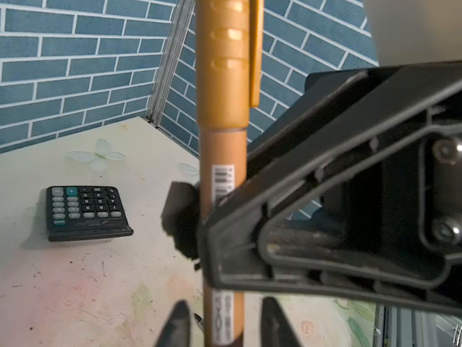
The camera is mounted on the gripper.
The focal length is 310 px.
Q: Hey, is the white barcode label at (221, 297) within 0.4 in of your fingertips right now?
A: No
